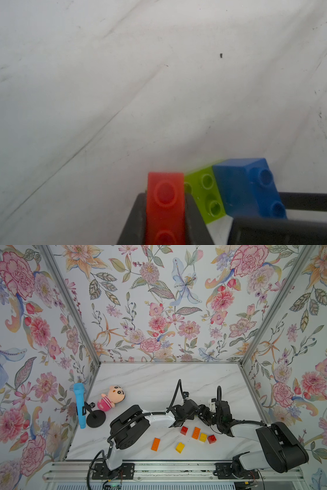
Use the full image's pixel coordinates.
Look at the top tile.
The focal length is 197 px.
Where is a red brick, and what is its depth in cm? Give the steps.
Pixel: (165, 229)
Opposite edges: (146, 220), (184, 220)
Span in pixels = 184 - 146 = 38 px
Real span ~ 1.4 cm
Distance = focal length * real span / span in pixels = 197 * 1.4 / 38 = 7.3 cm
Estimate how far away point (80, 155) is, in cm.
12.9
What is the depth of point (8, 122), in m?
0.124
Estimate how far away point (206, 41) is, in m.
0.182
